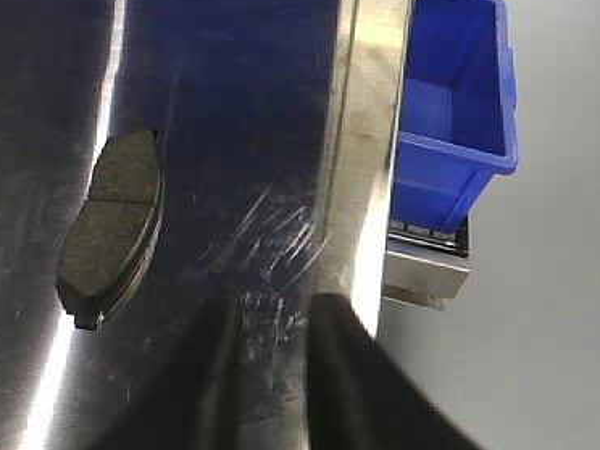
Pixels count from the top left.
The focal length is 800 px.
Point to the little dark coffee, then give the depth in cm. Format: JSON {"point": null, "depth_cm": null}
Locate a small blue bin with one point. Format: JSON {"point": [454, 104]}
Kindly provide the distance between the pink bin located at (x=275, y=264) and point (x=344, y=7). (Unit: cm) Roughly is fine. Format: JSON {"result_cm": null}
